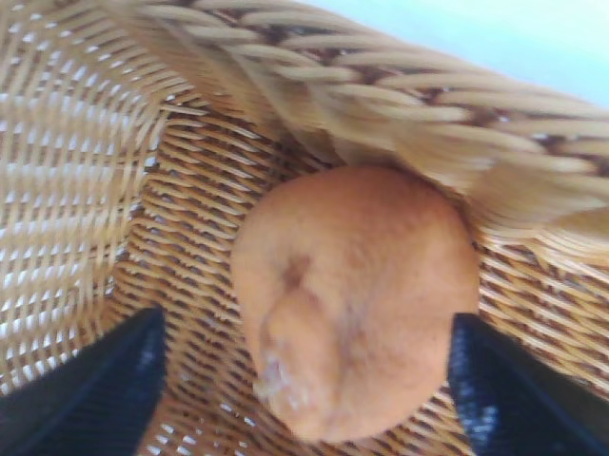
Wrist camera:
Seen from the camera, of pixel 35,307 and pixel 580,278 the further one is pixel 35,307.
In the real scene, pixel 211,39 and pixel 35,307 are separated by 139 millimetres, point to point.
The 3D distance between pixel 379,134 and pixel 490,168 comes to 28 millimetres.
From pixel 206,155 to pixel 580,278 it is 141 millimetres.
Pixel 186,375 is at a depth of 209 millimetres.
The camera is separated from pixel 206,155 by 193 millimetres.
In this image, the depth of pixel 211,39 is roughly 114 millimetres.
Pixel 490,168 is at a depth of 109 millimetres.
